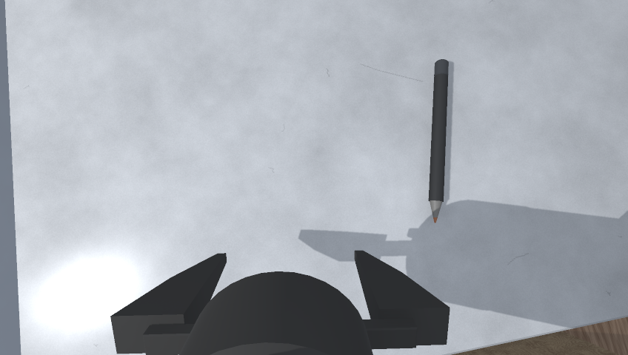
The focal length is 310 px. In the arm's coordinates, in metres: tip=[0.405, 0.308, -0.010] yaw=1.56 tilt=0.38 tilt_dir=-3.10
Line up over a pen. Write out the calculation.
Pen: pixel (438, 137)
Going straight down, the gripper lands at: (296, 249)
Offset right in the picture ~ 0.107 m
Offset up in the picture ~ 0.078 m
Picture right, in the arm's axes = (cos(yaw), sin(yaw)) = (cos(1.56), sin(1.56)) = (0.011, 1.000)
Picture up, in the arm's axes = (-sin(yaw), cos(yaw)) = (-1.000, 0.011)
Move = offset right * picture right + offset up * picture up = 0.107 * (0.011, 1.000) + 0.078 * (-1.000, 0.011) = (-0.077, 0.108) m
Goal = tip + move = (0.405, 0.308) + (-0.077, 0.108) = (0.328, 0.416) m
Length of the move = sqrt((-0.077)**2 + 0.108**2) = 0.133 m
Lined up to begin with (within 0.02 m)? 0.133 >= 0.02, so no
